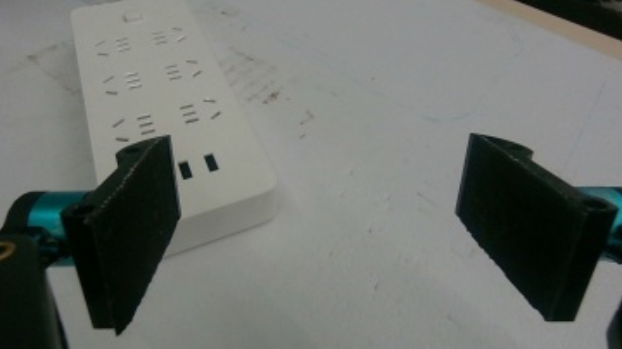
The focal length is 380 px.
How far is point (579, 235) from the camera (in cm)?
7.0
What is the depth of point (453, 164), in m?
0.249
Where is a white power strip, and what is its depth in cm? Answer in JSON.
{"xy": [158, 92], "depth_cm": 23.3}
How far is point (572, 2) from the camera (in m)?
0.891
